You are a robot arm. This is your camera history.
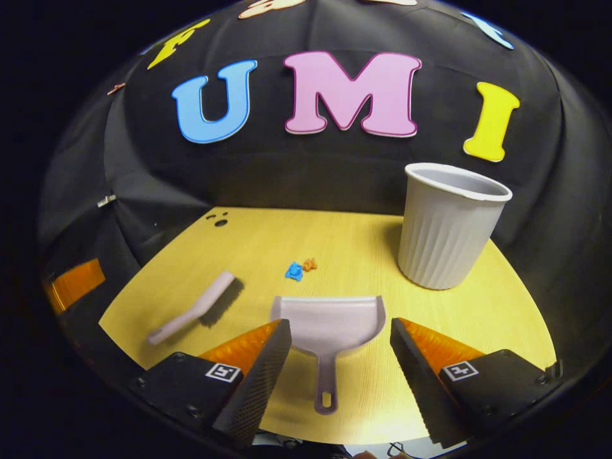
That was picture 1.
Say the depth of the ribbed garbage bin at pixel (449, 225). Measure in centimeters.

Around 26.9 centimetres.

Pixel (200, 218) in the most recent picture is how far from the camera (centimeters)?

Around 78.6 centimetres.

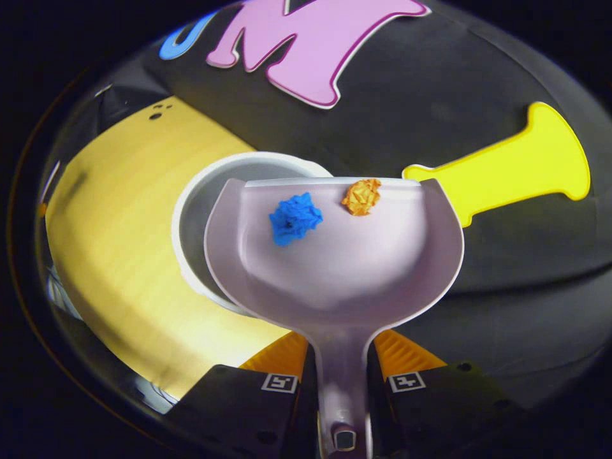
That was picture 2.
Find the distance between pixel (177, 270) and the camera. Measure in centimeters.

Around 37.8 centimetres.

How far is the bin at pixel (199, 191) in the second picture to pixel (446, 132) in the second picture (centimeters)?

Around 33.8 centimetres.

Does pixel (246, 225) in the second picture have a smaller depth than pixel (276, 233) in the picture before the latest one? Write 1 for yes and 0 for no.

1

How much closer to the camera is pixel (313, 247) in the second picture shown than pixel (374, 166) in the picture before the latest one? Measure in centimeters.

39.4 centimetres.

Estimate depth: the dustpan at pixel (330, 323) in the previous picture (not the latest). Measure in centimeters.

Around 32.6 centimetres.

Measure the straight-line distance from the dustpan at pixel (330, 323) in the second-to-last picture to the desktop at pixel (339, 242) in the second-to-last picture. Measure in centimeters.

Around 27.8 centimetres.

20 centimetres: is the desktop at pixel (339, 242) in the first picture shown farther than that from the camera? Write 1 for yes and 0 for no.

1

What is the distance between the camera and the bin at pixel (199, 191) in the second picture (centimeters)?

Around 24.6 centimetres.

